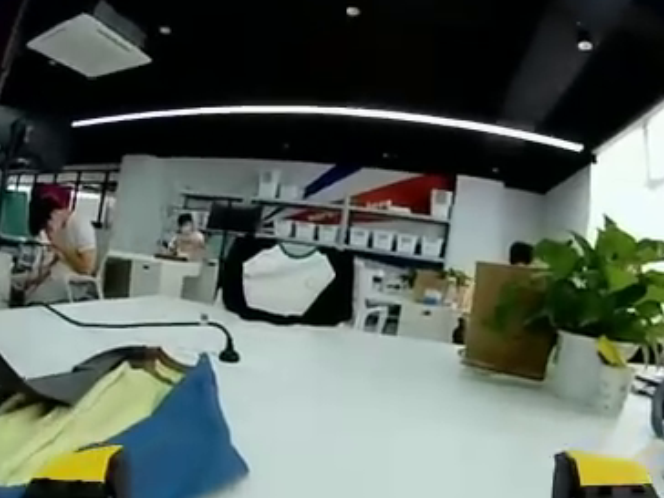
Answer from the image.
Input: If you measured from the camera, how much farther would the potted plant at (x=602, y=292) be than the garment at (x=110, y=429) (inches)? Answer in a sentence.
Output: My estimate is 10.1 in.
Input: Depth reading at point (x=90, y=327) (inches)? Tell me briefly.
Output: 26.1 in from the camera.
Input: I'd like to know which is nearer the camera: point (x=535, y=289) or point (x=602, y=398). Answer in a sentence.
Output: It's point (x=602, y=398).
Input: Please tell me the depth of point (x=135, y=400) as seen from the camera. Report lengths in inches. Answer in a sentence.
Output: It's roughly 14.7 in from the lens.
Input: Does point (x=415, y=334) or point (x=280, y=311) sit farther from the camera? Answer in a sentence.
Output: Point (x=415, y=334) is the more distant one.
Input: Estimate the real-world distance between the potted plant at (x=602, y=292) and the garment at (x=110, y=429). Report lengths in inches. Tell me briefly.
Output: Best guess: 29.3 in.
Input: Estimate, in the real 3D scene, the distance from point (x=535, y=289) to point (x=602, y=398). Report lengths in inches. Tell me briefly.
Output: Around 10.7 in, point to point.
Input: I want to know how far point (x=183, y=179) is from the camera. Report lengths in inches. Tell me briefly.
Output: 237.2 in.
